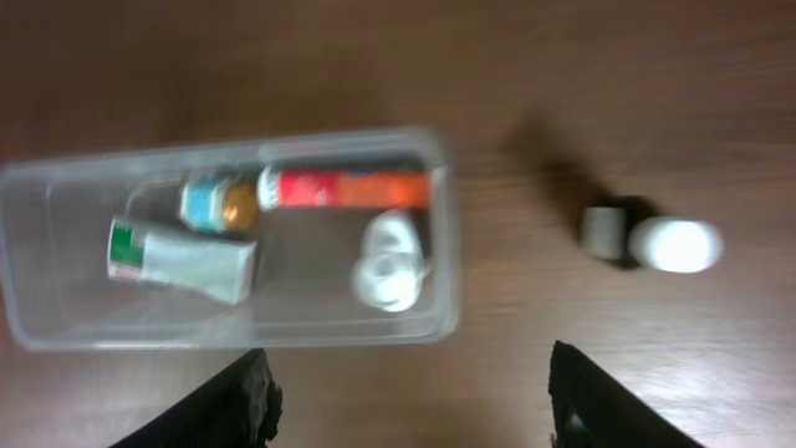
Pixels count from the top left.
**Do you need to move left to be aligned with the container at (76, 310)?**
Yes

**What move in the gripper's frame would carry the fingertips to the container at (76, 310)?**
0.316 m to the left, then 0.172 m down, then 0.249 m forward

